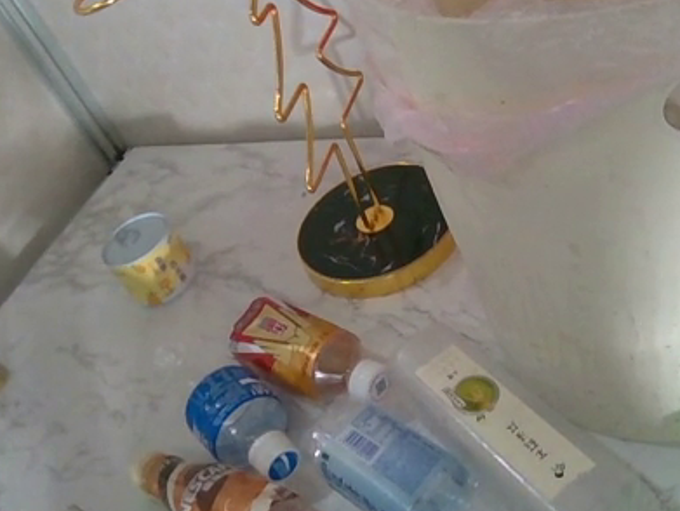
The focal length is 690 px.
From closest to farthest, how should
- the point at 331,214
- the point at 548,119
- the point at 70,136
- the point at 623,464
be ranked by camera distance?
the point at 548,119 → the point at 623,464 → the point at 331,214 → the point at 70,136

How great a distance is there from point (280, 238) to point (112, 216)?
270 mm

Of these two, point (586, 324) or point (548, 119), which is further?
point (586, 324)

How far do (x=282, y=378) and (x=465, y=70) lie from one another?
1.022 ft

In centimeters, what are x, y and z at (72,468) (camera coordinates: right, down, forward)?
(-23.1, 18.4, 57.0)

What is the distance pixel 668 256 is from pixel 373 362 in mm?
237

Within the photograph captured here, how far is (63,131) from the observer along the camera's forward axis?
3.104 feet

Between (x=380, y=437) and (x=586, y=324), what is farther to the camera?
(x=380, y=437)

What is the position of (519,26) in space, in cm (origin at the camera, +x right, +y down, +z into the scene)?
(5.8, -7.4, 23.1)

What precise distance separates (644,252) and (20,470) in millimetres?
547

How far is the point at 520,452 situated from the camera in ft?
1.250

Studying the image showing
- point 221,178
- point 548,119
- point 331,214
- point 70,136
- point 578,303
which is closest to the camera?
point 548,119

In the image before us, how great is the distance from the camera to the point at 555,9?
0.736ft

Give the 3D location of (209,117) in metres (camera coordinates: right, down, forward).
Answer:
(-0.166, -0.174, 0.878)

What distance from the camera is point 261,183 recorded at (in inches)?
30.58

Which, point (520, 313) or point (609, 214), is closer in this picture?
point (609, 214)

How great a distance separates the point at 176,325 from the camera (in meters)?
0.656

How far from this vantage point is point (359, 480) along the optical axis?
16.12 inches

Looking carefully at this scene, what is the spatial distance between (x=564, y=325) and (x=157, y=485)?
305 millimetres

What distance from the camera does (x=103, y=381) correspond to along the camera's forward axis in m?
0.635

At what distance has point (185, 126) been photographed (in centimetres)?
91.3

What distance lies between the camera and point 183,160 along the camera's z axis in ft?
2.877

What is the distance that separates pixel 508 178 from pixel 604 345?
122 mm
